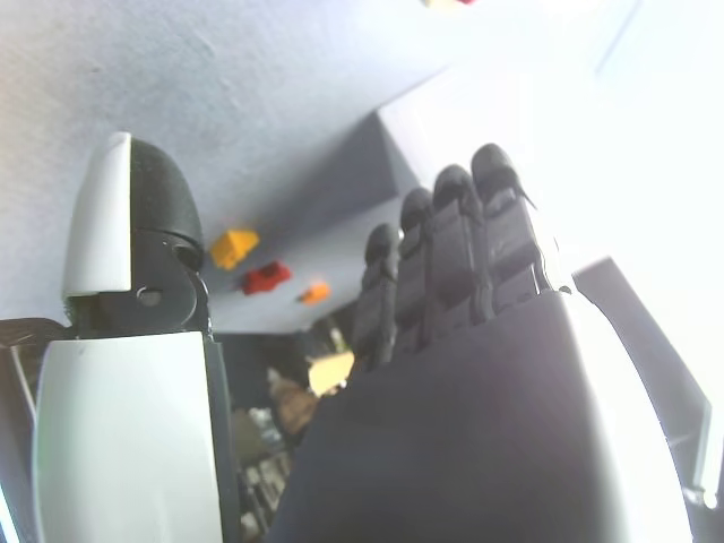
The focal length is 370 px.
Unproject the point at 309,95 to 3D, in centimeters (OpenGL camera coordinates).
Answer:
(-4.9, 12.2, -23.5)

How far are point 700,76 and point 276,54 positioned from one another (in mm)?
377

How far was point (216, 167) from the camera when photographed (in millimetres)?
254

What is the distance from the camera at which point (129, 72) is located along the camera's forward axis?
16.7cm

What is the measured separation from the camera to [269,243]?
40.3 centimetres

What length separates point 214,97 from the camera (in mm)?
202

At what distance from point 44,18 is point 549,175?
26.7 centimetres

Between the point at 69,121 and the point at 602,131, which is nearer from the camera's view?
the point at 69,121

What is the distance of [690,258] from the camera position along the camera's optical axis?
0.461 meters

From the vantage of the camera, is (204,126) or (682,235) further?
(682,235)

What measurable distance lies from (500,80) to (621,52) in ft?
0.684

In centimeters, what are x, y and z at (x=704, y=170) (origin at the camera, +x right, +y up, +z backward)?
(33.3, 12.5, -38.5)

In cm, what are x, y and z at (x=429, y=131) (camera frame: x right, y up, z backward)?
(3.0, 11.3, -26.8)

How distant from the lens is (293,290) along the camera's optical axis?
0.590 metres

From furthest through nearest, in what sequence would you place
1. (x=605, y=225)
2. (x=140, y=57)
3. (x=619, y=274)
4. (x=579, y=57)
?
(x=619, y=274) → (x=579, y=57) → (x=605, y=225) → (x=140, y=57)

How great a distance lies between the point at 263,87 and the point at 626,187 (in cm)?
24.1

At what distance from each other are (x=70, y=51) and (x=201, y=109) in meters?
0.064

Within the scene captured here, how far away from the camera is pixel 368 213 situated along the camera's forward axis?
0.452 metres

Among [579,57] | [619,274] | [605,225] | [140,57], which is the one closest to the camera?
[140,57]

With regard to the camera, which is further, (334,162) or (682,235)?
(682,235)

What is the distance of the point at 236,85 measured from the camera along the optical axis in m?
0.203

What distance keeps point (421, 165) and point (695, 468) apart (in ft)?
1.871

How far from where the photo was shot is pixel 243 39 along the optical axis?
180 millimetres
